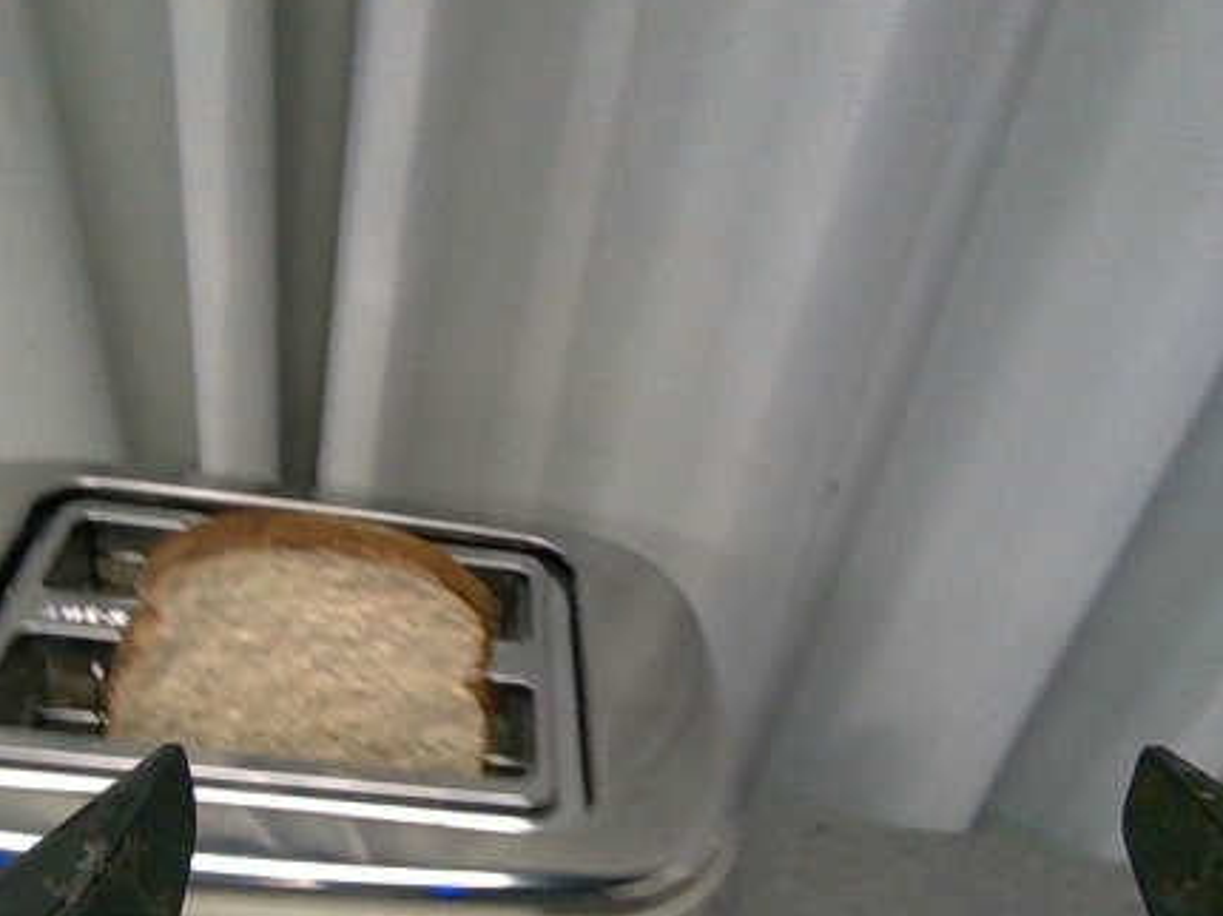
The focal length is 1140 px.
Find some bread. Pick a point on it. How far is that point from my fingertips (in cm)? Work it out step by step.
Where the fingertips would meet: at (634, 777), depth ≈ 10.0 cm
Bread: at (294, 638), depth ≈ 29.2 cm
Forward = object depth - fingertip depth = 29.2 - 10.0 = 19.2 cm
Right of the fingertips ≈ -7.2 cm
Down from the fingertips ≈ 0.7 cm
Total distance = √(forward² + right² + down²) = √(19.2² + (-7.2)² + 0.7²) = 20.5 cm
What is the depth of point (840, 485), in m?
0.493
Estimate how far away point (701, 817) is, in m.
0.289
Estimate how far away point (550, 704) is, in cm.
31.1
